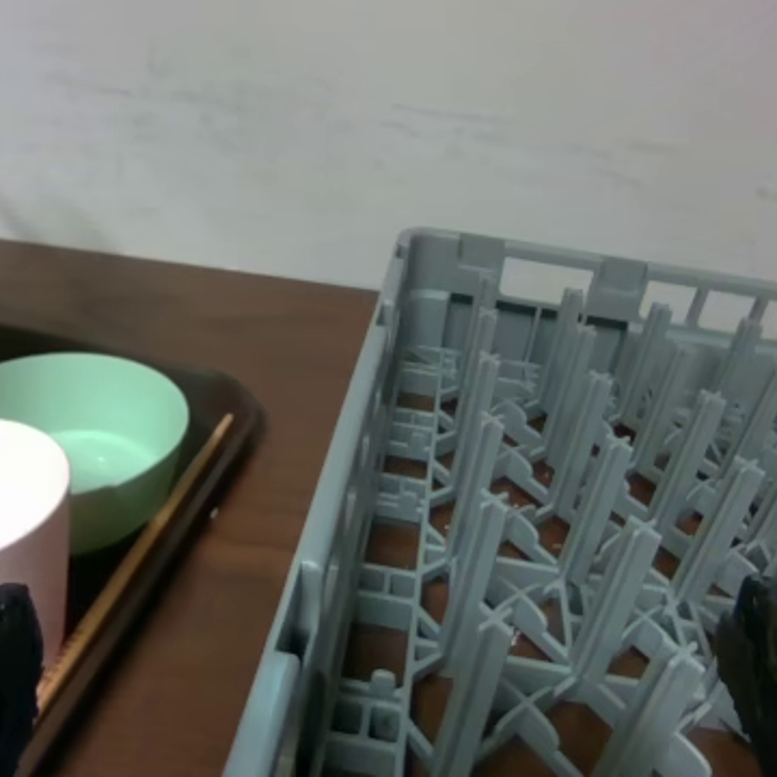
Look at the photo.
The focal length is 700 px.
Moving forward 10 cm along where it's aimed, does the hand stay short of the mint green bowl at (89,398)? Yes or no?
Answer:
yes
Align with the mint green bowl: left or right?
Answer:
left
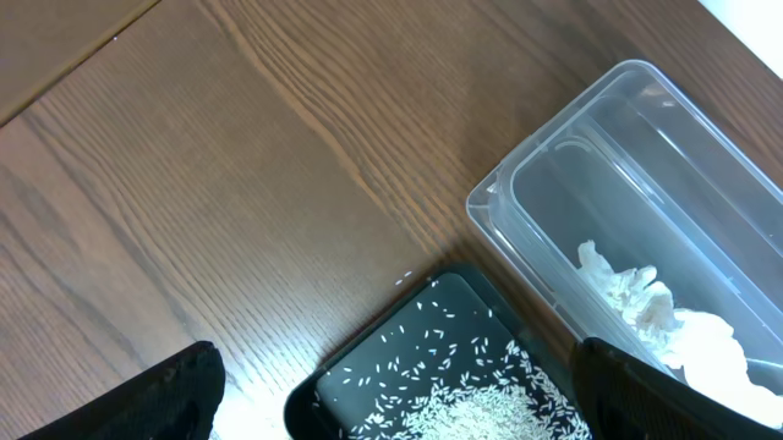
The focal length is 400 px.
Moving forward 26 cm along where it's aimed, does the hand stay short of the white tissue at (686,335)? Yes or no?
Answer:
no
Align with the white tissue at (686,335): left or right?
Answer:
right
